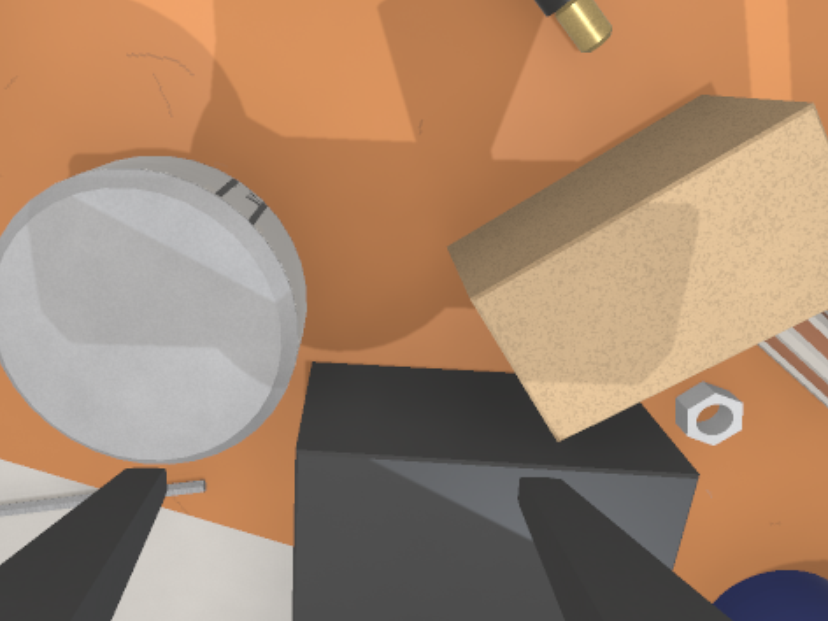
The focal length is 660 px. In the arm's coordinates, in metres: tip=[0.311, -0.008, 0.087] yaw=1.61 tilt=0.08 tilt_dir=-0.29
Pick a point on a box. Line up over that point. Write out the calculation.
Box: at (451, 556)
Where the gripper would land: (353, 290)
Gap right in the picture ≈ 0.027 m
Gap up in the picture ≈ -0.054 m
Picture right, in the arm's axes = (cos(yaw), sin(yaw)) = (cos(1.61), sin(1.61)) = (-0.039, 0.999)
Picture up, in the arm's axes = (-sin(yaw), cos(yaw)) = (-0.999, -0.039)
Move = gap right × picture right + gap up × picture up = 0.027 × (-0.039, 0.999) + (-0.054) × (-0.999, -0.039) = (0.053, 0.029) m
Target = tip + move = (0.311, -0.008) + (0.053, 0.029) = (0.364, 0.021) m
Length of the move = √(0.053² + 0.029²) = 0.060 m
Lined up before moving (within 0.02 m)? 0.060 ≥ 0.02, so no
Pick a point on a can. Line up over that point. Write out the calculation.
Can: at (148, 309)
Where the gripper would land: (353, 290)
Gap right in the picture ≈ -0.053 m
Gap up in the picture ≈ 0.004 m
Picture right, in the arm's axes = (cos(yaw), sin(yaw)) = (cos(1.61), sin(1.61)) = (-0.039, 0.999)
Picture up, in the arm's axes = (-sin(yaw), cos(yaw)) = (-0.999, -0.039)
Move = gap right × picture right + gap up × picture up = -0.053 × (-0.039, 0.999) + 0.004 × (-0.999, -0.039) = (-0.002, -0.053) m
Target = tip + move = (0.311, -0.008) + (-0.002, -0.053) = (0.309, -0.061) m
Length of the move = √((-0.002)² + (-0.053)²) = 0.053 m
Lined up before moving (within 0.02 m)? 0.053 ≥ 0.02, so no
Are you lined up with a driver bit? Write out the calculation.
Driver bit: at (74, 500)
Where the gripper would land: (353, 290)
Gap right in the picture ≈ -0.097 m
Gap up in the picture ≈ -0.079 m
Picture right, in the arm's axes = (cos(yaw), sin(yaw)) = (cos(1.61), sin(1.61)) = (-0.039, 0.999)
Picture up, in the arm's axes = (-sin(yaw), cos(yaw)) = (-0.999, -0.039)
Move = gap right × picture right + gap up × picture up = -0.097 × (-0.039, 0.999) + (-0.079) × (-0.999, -0.039) = (0.083, -0.094) m
Target = tip + move = (0.311, -0.008) + (0.083, -0.094) = (0.394, -0.102) m
Length of the move = √(0.083² + (-0.094)²) = 0.125 m
Lined up (within 0.02 m)? 0.125 ≥ 0.02, so no
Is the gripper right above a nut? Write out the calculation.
Nut: at (718, 421)
Where the gripper would land: (353, 290)
Gap right in the picture ≈ 0.116 m
Gap up in the picture ≈ -0.040 m
Picture right, in the arm's axes = (cos(yaw), sin(yaw)) = (cos(1.61), sin(1.61)) = (-0.039, 0.999)
Picture up, in the arm's axes = (-sin(yaw), cos(yaw)) = (-0.999, -0.039)
Move = gap right × picture right + gap up × picture up = 0.116 × (-0.039, 0.999) + (-0.040) × (-0.999, -0.039) = (0.035, 0.117) m
Target = tip + move = (0.311, -0.008) + (0.035, 0.117) = (0.346, 0.109) m
Length of the move = √(0.035² + 0.117²) = 0.122 m
Lined up (within 0.02 m)? 0.122 ≥ 0.02, so no
